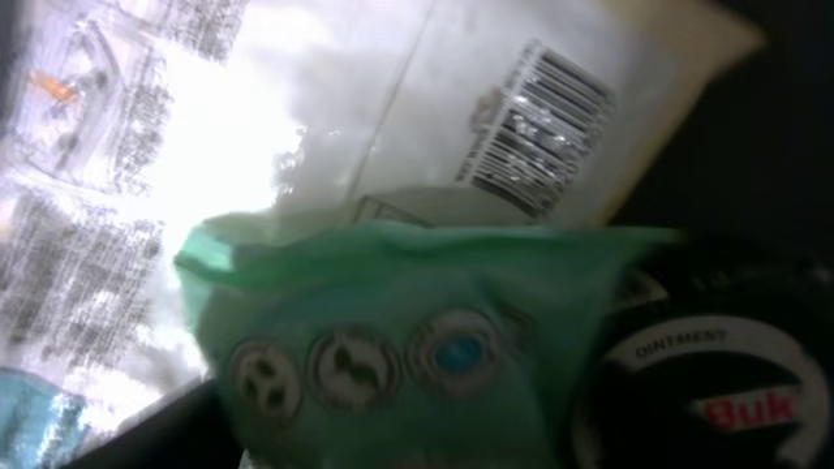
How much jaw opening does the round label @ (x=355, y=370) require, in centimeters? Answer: 1.5
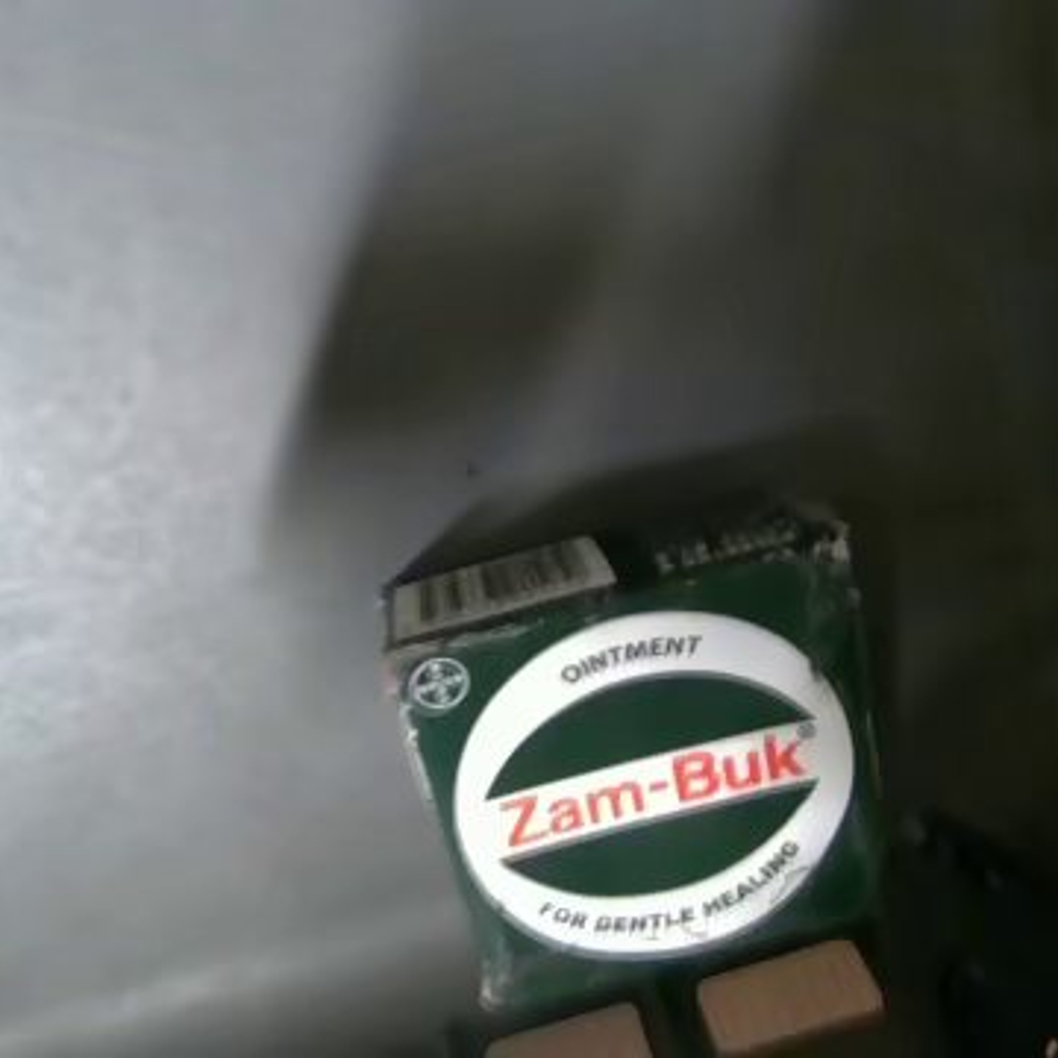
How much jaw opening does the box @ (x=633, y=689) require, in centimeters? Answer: 6.2
